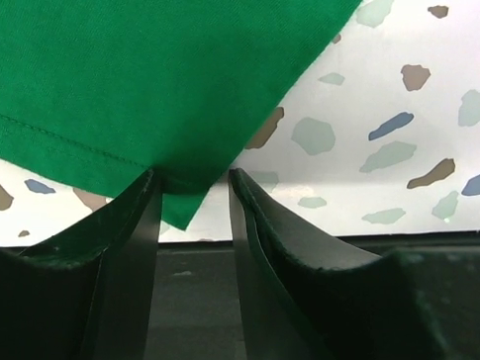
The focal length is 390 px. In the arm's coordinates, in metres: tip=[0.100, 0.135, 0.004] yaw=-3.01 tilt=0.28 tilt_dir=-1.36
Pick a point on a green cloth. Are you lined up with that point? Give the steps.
Green cloth: pixel (91, 36)
Where the gripper would land: (193, 177)
Gap right in the image ≈ -0.030 m
Gap up in the image ≈ 0.056 m
Image right, in the arm's axes = (cos(yaw), sin(yaw)) = (cos(-3.01), sin(-3.01)) = (-0.991, -0.131)
Image up, in the arm's axes = (-sin(yaw), cos(yaw)) = (0.131, -0.991)
Move = gap right · image right + gap up · image up = -0.030 · (-0.991, -0.131) + 0.056 · (0.131, -0.991) = (0.037, -0.052) m
Target = tip + move = (0.100, 0.135) + (0.037, -0.052) = (0.137, 0.083) m
Distance to move = √(0.037² + (-0.052)²) = 0.064 m
Lined up (within 0.02 m)? 0.064 ≥ 0.02, so no
